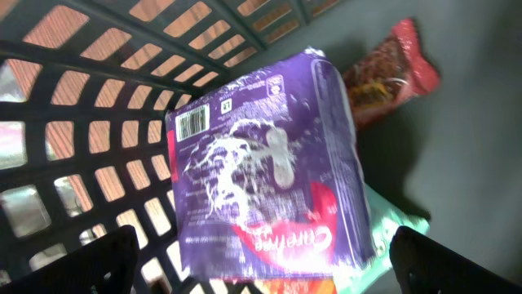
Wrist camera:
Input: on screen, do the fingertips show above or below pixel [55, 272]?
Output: above
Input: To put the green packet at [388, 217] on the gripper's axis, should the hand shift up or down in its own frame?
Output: down
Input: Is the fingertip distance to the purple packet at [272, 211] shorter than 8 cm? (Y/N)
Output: Y
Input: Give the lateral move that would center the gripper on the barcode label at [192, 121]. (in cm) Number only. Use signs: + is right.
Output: -4.7
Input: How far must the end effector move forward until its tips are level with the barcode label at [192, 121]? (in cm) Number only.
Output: 9.9
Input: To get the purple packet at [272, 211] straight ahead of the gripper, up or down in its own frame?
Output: down
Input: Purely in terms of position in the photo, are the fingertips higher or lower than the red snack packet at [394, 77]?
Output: lower
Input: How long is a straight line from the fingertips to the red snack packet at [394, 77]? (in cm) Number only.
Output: 15.1
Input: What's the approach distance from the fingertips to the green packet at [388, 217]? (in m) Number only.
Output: 0.071
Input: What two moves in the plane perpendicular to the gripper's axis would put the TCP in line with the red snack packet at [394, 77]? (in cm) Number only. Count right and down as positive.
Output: [9.2, -3.6]
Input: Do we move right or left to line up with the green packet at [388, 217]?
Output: right
